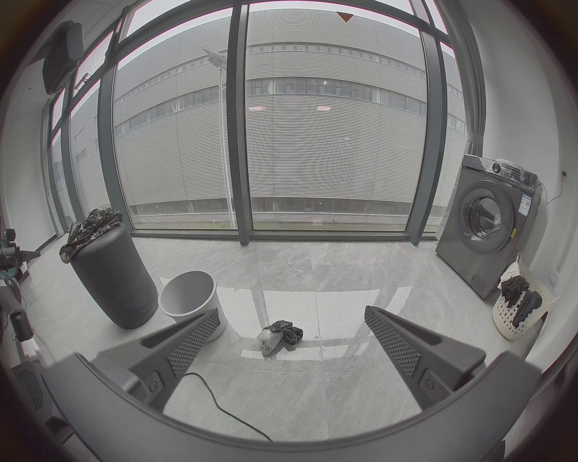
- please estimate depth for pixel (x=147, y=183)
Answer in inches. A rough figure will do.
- 43 inches
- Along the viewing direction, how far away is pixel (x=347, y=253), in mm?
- 1080 millimeters
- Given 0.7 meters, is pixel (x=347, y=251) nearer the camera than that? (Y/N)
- N
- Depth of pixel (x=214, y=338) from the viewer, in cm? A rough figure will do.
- 54 centimeters
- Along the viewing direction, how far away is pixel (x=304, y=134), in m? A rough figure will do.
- 0.93 meters
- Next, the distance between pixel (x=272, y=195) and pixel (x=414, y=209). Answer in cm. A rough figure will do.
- 117 centimeters
